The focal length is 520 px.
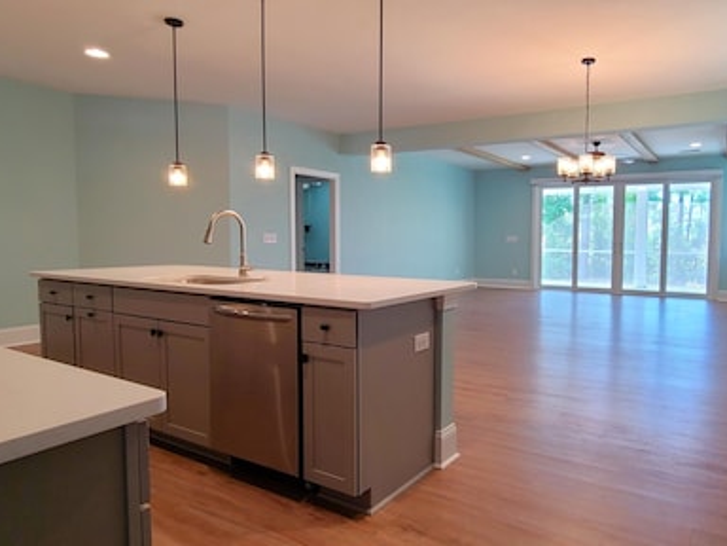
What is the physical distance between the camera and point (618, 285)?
888cm

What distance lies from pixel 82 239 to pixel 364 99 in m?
3.21

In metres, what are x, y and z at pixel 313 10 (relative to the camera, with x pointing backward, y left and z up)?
(-3.31, 0.29, 1.63)

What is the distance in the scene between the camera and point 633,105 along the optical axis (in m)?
4.75

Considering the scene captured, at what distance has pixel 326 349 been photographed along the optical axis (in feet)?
6.91

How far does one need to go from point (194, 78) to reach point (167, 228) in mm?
1664

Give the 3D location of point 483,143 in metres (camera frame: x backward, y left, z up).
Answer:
(-5.93, -1.44, 1.53)

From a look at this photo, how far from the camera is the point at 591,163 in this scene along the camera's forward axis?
180 inches

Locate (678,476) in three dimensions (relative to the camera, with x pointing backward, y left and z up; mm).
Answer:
(-2202, -1467, -950)

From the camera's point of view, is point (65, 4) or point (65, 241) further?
point (65, 241)

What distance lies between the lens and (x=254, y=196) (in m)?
6.18

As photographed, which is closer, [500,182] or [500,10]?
[500,10]

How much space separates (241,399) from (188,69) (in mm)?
3339

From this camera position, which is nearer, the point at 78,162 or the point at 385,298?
the point at 385,298

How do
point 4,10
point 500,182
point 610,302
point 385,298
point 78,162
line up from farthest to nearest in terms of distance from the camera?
point 500,182, point 610,302, point 78,162, point 4,10, point 385,298

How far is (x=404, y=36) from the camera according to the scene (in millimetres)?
3601

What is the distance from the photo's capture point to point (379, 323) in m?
2.10

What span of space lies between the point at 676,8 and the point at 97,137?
5325 mm

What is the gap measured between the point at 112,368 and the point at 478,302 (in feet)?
19.5

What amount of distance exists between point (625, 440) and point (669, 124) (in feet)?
11.2

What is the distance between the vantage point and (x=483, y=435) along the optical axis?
2.83m

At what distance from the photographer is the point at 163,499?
7.75ft

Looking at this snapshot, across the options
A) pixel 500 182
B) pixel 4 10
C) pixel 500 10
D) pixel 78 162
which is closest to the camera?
pixel 500 10
